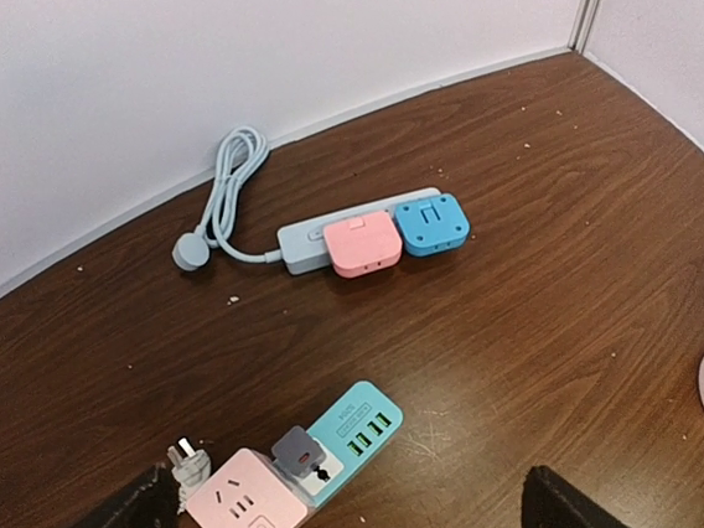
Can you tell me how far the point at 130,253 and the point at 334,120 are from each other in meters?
0.31

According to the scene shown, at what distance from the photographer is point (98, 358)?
0.37 meters

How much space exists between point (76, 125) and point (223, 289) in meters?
0.25

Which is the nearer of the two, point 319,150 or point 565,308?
point 565,308

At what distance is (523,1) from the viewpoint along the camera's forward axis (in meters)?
0.56

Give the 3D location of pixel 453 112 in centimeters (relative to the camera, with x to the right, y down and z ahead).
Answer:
(14.1, -21.2, 54.7)

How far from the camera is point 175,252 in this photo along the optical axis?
392mm

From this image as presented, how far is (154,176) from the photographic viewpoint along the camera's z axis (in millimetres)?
474

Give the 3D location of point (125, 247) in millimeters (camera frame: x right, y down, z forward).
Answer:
(-267, -21, 444)

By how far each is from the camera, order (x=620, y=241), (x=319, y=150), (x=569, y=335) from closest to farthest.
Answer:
(x=569, y=335)
(x=620, y=241)
(x=319, y=150)

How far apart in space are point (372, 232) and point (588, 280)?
0.778 ft

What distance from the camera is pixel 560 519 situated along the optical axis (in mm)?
69

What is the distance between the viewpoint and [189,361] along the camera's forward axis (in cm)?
36.6

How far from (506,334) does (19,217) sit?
56.2 cm

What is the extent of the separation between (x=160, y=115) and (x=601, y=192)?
0.54m

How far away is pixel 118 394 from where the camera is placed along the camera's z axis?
348mm

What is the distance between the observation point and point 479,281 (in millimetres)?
401

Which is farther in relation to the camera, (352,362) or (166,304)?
(166,304)

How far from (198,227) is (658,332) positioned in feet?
1.65

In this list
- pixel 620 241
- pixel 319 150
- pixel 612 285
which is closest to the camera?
pixel 612 285

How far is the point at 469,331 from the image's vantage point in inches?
14.71

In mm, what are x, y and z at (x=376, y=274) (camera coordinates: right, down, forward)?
(24, 10, 410)

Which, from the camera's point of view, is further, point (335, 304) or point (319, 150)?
point (319, 150)
